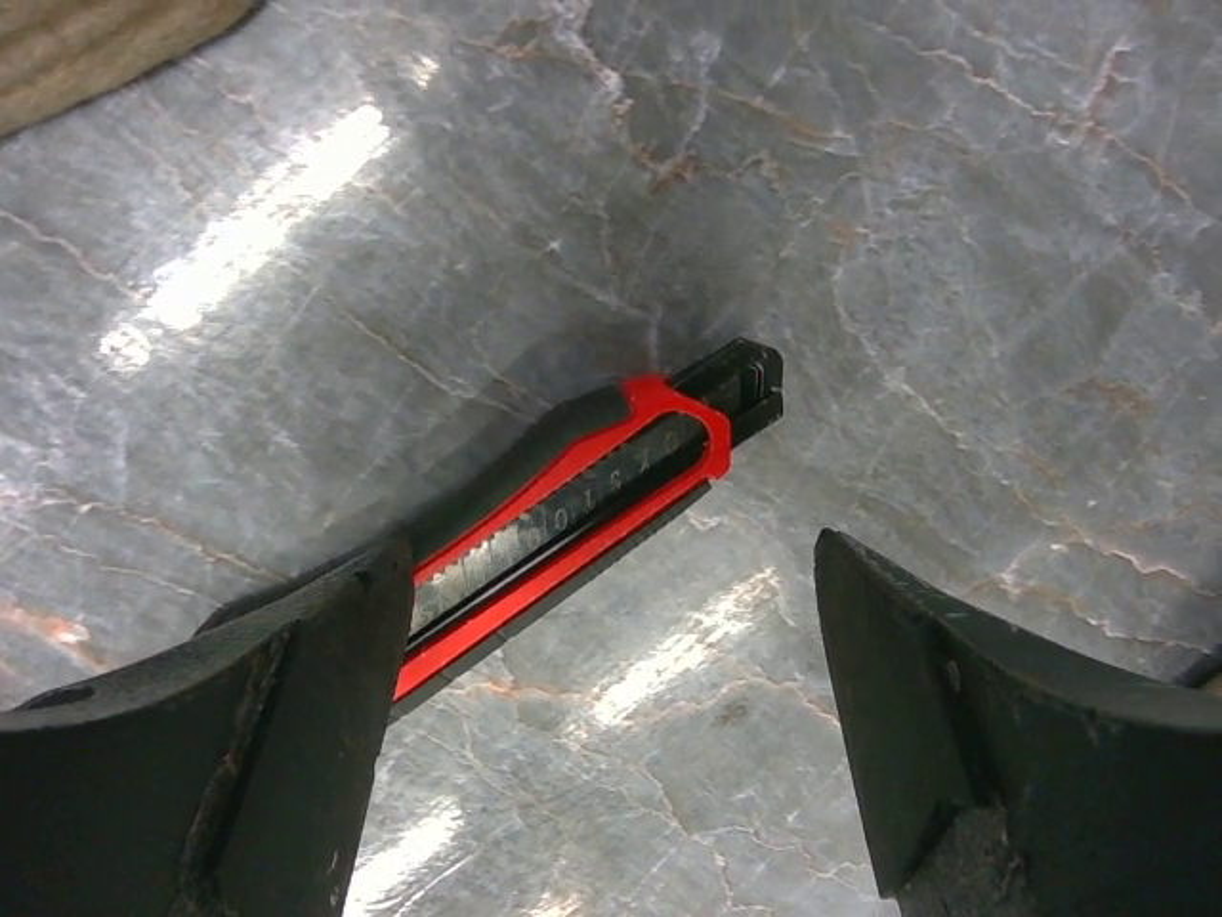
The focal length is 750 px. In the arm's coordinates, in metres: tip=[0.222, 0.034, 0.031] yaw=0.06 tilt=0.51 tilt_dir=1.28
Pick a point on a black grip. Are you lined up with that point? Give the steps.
Black grip: pixel (600, 409)
Where the gripper would land: (607, 545)
Error right in the image ≈ 0.001 m
Error up in the image ≈ 0.026 m
Image right, in the arm's axes = (cos(yaw), sin(yaw)) = (cos(0.06), sin(0.06)) = (0.998, 0.060)
Image up, in the arm's axes = (-sin(yaw), cos(yaw)) = (-0.060, 0.998)
Move = error right * image right + error up * image up = 0.001 * (0.998, 0.060) + 0.026 * (-0.060, 0.998) = (-0.001, 0.026) m
Target = tip + move = (0.222, 0.034) + (-0.001, 0.026) = (0.221, 0.060) m
Distance to move = sqrt((-0.001)^2 + 0.026^2) = 0.026 m
Lined up (within 0.02 m)? 0.026 >= 0.02, so no
